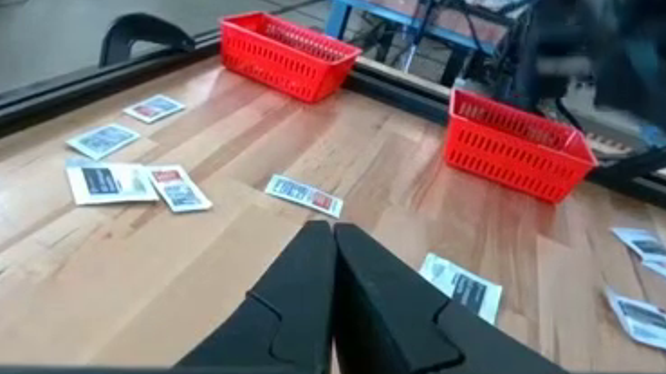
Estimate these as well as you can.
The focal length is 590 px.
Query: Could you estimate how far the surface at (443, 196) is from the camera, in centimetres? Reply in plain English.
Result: The camera sees the surface at (443, 196) at a depth of 55.1 centimetres.
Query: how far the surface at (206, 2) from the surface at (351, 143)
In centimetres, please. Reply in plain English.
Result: As the crow flies, the surface at (206, 2) to the surface at (351, 143) is 327.4 centimetres.
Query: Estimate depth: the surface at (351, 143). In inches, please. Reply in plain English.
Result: Seen from the camera, the surface at (351, 143) lies at a depth of 23.5 inches.
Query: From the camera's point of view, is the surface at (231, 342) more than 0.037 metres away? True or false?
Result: true
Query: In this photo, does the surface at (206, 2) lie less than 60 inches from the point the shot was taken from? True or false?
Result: false
